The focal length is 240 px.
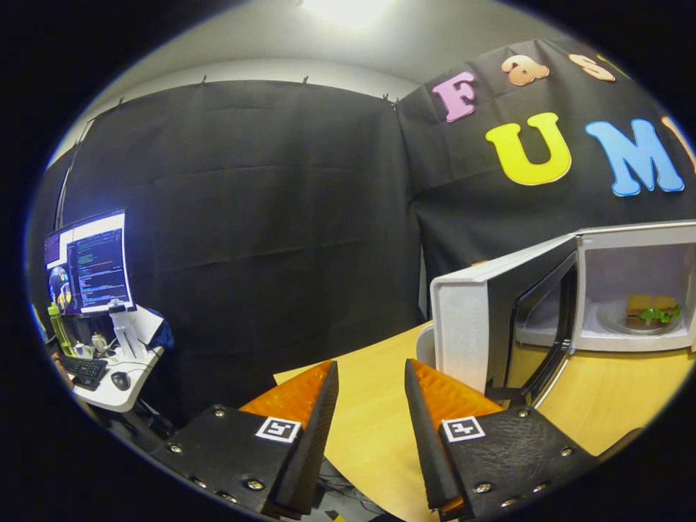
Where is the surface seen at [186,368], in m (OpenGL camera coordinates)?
(-0.668, -0.474, -0.691)

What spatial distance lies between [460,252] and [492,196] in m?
0.315

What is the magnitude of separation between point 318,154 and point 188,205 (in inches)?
23.36

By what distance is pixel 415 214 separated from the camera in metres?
1.115

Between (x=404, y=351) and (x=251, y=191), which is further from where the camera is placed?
(x=251, y=191)

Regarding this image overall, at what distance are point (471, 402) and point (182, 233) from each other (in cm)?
95.9

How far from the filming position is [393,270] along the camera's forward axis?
1062mm

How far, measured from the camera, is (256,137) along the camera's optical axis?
831 mm

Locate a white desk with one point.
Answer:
(119, 395)

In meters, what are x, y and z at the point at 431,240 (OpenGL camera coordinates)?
(0.396, 0.117, -1.088)

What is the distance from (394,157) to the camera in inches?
42.89

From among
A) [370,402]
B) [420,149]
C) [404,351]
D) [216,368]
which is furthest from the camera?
[420,149]

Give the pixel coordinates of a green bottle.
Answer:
[57,326]

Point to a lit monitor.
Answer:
[90, 264]

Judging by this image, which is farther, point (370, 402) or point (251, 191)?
point (251, 191)

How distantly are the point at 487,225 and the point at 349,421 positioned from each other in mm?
885

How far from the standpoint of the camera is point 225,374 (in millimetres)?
755

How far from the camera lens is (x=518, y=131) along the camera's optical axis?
23.04 inches

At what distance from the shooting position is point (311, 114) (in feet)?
3.053

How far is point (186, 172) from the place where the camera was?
72.0 centimetres
